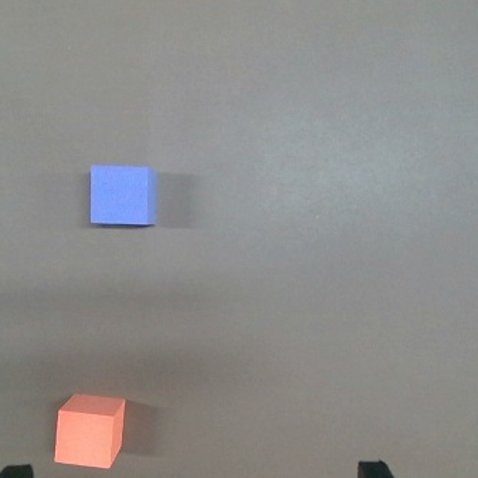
1. Could a parallel gripper set to 1.6 inches close around the blue block located at (124, 192)? Answer in JSON.
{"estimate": false}
2. From the camera, how far is the blue block located at (124, 192)? Answer in inches. Answer in JSON.
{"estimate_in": 22.2}
3. Give me the width of the orange block located at (90, 420), please. Answer in inches. Answer in JSON.
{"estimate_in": 2.8}
4. Quick one: depth of the orange block located at (90, 420)? Answer in inches. Answer in JSON.
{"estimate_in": 23.3}
